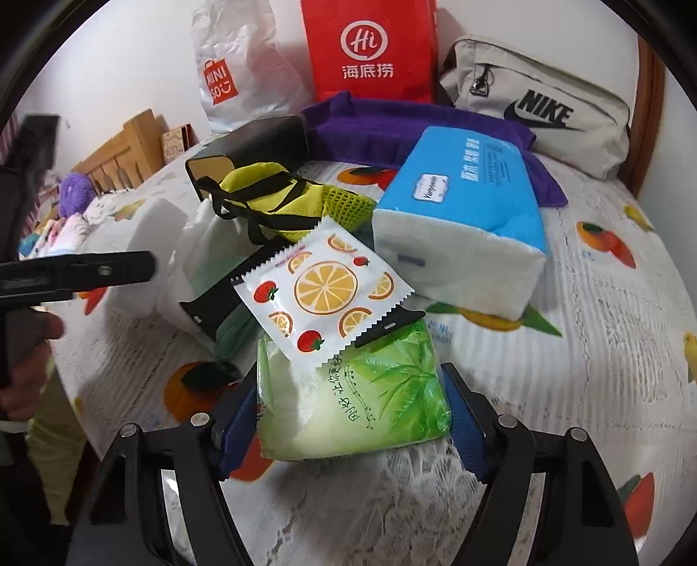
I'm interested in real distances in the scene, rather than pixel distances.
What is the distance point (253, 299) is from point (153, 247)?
0.297ft

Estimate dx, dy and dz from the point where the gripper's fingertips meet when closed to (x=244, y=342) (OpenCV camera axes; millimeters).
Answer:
(-63, -10, 13)

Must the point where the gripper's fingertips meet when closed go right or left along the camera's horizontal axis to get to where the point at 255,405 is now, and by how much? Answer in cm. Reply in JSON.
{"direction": "left", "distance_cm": 3.8}

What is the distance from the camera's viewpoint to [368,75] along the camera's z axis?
0.362 metres

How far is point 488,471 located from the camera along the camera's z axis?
5.7 cm

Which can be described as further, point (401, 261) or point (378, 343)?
point (401, 261)

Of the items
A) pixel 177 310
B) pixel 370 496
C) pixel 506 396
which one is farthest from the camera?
pixel 177 310

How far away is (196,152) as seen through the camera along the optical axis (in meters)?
0.414

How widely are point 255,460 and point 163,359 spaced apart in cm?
9.2

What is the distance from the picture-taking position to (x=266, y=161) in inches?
8.79

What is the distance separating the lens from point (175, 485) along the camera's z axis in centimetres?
8.9

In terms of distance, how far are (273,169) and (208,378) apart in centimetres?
15.7

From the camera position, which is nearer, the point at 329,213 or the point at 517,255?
the point at 517,255

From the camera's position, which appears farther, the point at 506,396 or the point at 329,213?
the point at 329,213

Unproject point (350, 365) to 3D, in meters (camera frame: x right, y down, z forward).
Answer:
(-0.001, 0.027, 0.102)

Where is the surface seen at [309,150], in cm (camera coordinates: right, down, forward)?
(-5.3, -17.1, 27.9)

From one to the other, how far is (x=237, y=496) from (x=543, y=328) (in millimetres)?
188

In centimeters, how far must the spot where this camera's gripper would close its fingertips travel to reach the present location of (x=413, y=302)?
5.0

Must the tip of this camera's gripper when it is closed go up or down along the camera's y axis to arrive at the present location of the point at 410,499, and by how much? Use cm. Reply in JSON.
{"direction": "down", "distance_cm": 4.9}

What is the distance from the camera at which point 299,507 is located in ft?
0.287

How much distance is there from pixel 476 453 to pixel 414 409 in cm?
3.0

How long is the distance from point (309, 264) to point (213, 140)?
517 millimetres

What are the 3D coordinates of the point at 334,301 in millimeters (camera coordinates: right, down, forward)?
(-8, 2, 115)

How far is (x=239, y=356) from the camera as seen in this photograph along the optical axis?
0.138m

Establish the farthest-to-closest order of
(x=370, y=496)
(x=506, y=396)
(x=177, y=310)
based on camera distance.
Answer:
(x=177, y=310), (x=506, y=396), (x=370, y=496)

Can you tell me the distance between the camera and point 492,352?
126 mm

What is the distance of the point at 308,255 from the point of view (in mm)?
129
